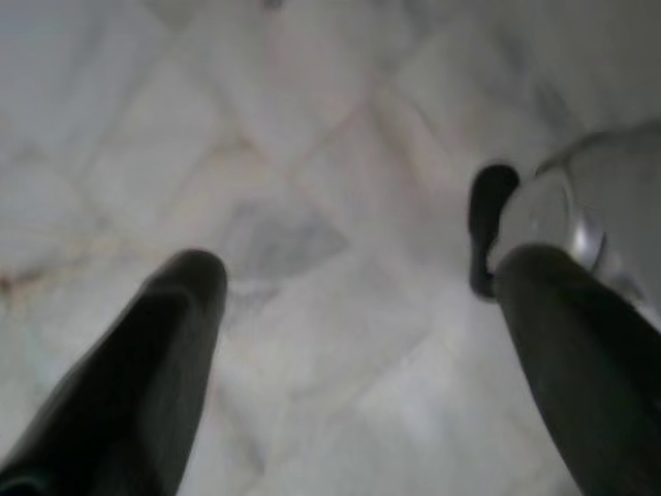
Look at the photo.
**Question:** Report the depth value at the point at (203, 194).
[a] 63cm
[b] 43cm
[c] 93cm
[d] 137cm
**Answer:** [a] 63cm

**Question:** Let me know the depth of the point at (266, 177).
[a] 62cm
[b] 103cm
**Answer:** [a] 62cm

**Question:** For this image, determine the depth of the point at (325, 436).
[a] 120cm
[b] 65cm
**Answer:** [b] 65cm

**Question:** Is the point at (400, 430) nearer to the camera than the point at (653, 171), or the other way round?
[a] the point at (400, 430)
[b] the point at (653, 171)
**Answer:** [b] the point at (653, 171)

**Question:** What is the direct line distance between the point at (400, 430) and the point at (653, 171)?
[a] 56cm
[b] 261cm
[c] 121cm
**Answer:** [a] 56cm

**Question:** How far is the point at (529, 427) located from the point at (266, 177)?
[a] 498cm
[b] 54cm
[c] 113cm
[d] 237cm
**Answer:** [b] 54cm

**Question:** How far does the camera sit from the point at (285, 414)?
[a] 65cm
[b] 41cm
**Answer:** [a] 65cm

**Question:** Depth reading at the point at (529, 427)?
[a] 129cm
[b] 61cm
**Answer:** [b] 61cm

